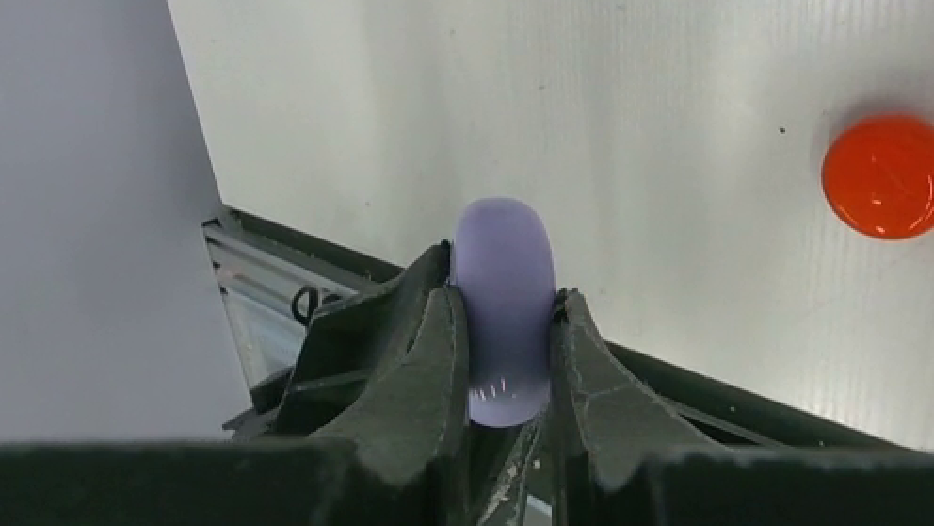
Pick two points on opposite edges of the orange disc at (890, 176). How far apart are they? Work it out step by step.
Physical span ≈ 4.7 cm
Opposite edges: (890, 115), (890, 238)
Span in pixels = 238 - 115 = 123 px
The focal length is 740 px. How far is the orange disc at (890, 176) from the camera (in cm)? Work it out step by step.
Depth = focal length * physical span / span in pixels = 740 * 4.7 / 123 = 28.3 cm
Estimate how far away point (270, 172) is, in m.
0.619
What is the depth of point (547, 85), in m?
0.388
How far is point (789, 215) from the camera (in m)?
0.326
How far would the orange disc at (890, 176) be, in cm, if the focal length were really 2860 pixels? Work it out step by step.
Depth = focal length * physical span / span in pixels = 2860 * 4.7 / 123 = 109.3 cm
